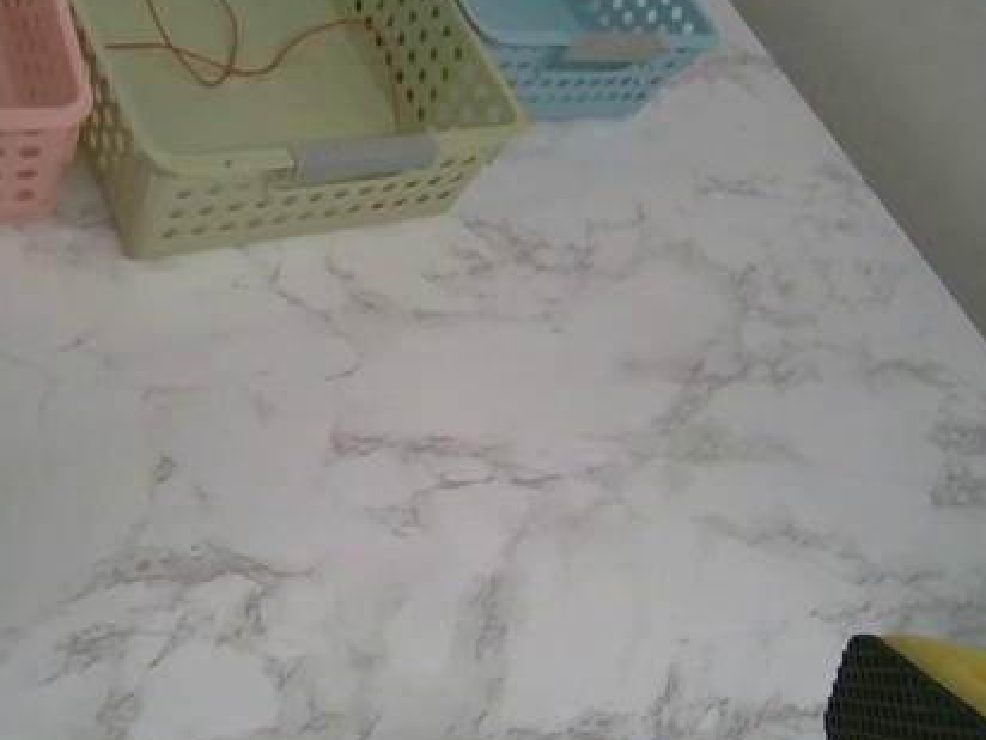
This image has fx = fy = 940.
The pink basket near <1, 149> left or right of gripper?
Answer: left
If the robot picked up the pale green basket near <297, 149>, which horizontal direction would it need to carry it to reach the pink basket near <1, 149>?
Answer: left
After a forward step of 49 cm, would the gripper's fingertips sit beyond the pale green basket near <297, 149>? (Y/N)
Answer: Y
